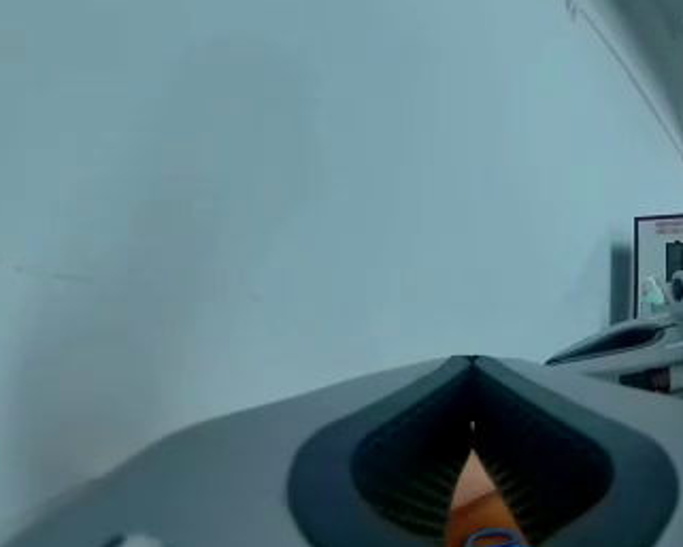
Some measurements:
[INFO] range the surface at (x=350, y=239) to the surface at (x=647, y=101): 205.6 cm
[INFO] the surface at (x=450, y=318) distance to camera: 57.9 cm
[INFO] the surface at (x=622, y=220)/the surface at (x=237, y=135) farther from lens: the surface at (x=622, y=220)
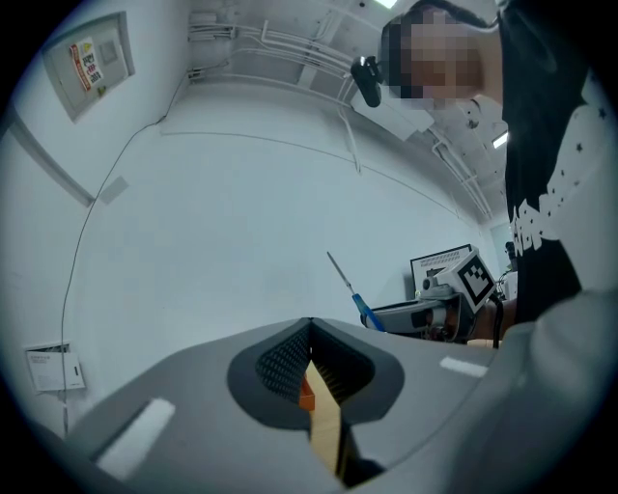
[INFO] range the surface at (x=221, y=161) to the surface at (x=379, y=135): 205.1 cm
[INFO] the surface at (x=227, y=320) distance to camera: 55.7 cm
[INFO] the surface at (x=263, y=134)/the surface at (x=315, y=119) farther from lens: the surface at (x=315, y=119)
